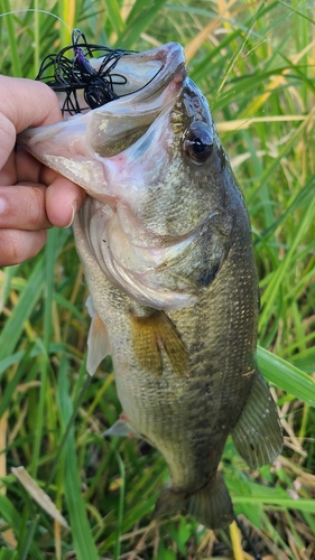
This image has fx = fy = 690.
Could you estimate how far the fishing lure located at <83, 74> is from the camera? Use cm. 36.2 cm.
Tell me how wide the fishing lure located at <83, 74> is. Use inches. 1.8 in.
